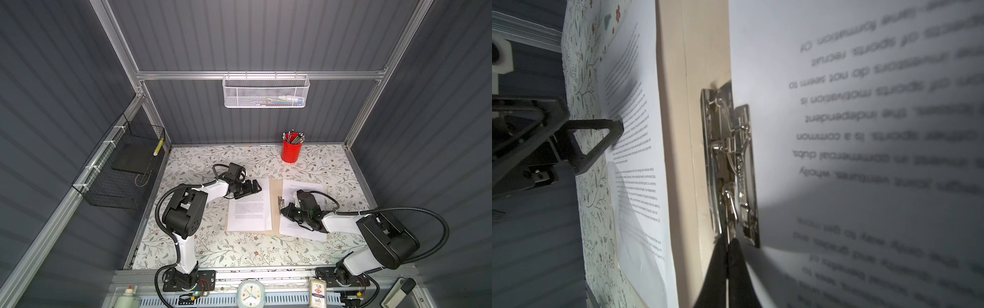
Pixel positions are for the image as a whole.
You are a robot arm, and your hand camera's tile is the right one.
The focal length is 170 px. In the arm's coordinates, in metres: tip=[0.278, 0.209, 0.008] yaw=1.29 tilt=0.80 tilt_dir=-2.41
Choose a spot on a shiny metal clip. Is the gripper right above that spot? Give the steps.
Shiny metal clip: at (725, 149)
Where the gripper would land: (736, 242)
Gap right in the picture ≈ -0.005 m
Gap up in the picture ≈ 0.051 m
Picture right, in the arm's axes = (cos(yaw), sin(yaw)) = (cos(1.29), sin(1.29)) = (0.277, 0.961)
Picture up, in the arm's axes = (-sin(yaw), cos(yaw)) = (-0.961, 0.277)
Move = gap right × picture right + gap up × picture up = -0.005 × (0.277, 0.961) + 0.051 × (-0.961, 0.277) = (-0.050, 0.009) m
Goal = tip + move = (0.278, 0.209) + (-0.050, 0.009) = (0.228, 0.218) m
Distance to move = √((-0.050)² + 0.009²) = 0.051 m
Lined up (within 0.02 m)? 0.051 ≥ 0.02, so no
